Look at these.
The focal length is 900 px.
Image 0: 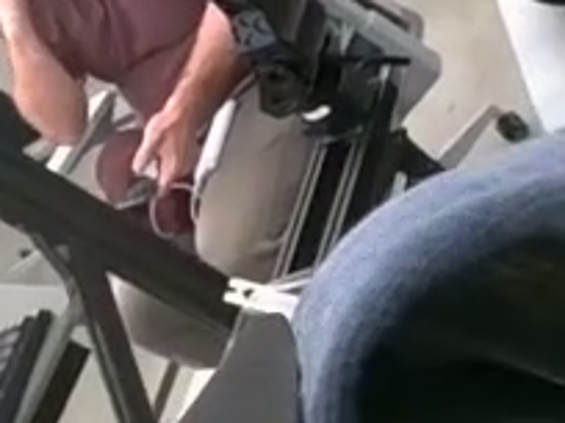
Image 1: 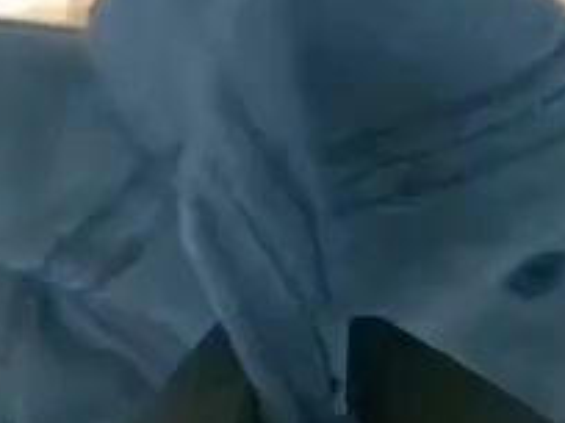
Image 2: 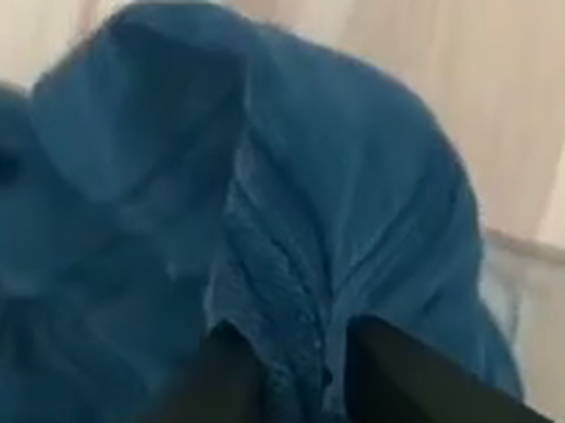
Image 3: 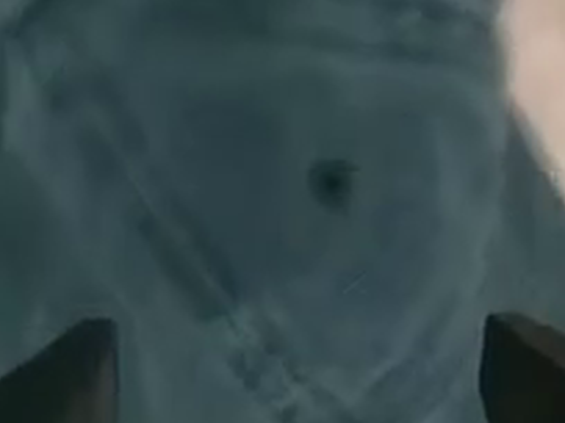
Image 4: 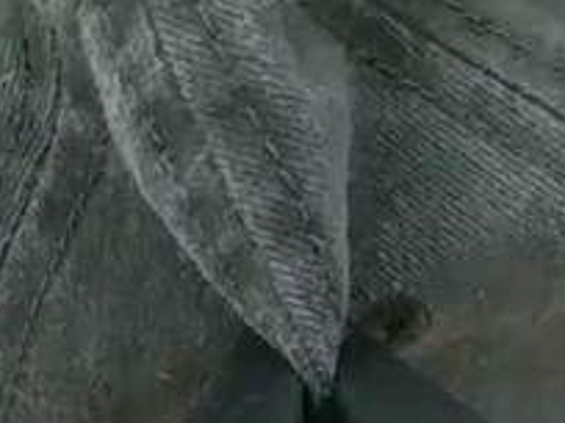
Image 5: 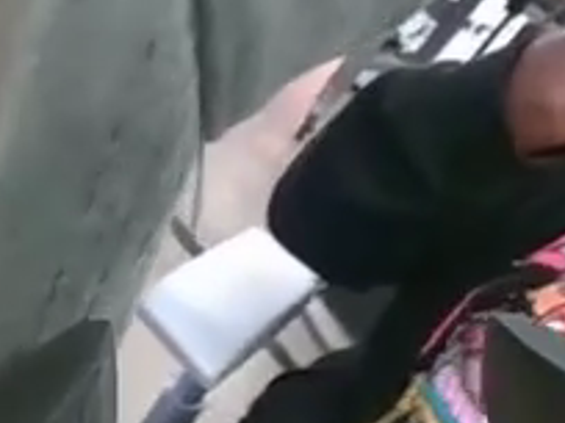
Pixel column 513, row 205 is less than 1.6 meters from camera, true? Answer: Yep
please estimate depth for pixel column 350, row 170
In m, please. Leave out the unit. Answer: 0.698
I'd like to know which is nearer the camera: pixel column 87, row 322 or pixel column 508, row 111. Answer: pixel column 87, row 322
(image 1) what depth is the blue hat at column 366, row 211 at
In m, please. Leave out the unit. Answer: 0.124
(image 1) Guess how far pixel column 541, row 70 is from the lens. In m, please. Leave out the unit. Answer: 0.128
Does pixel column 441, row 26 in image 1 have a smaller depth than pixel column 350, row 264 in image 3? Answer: Yep
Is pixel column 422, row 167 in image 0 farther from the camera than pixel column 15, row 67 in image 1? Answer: Yep
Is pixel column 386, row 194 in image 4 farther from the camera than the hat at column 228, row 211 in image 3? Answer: Nope
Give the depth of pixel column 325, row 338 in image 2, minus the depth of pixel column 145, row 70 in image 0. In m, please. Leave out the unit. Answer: -1.444
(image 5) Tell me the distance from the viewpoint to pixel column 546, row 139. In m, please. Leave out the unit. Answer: 0.597
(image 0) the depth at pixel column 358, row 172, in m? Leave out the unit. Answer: 0.825
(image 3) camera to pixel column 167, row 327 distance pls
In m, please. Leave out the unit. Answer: 0.165
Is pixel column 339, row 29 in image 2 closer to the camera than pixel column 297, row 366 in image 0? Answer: Nope
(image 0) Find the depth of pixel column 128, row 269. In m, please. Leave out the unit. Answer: 0.649
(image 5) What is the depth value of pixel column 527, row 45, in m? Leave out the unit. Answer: 0.599
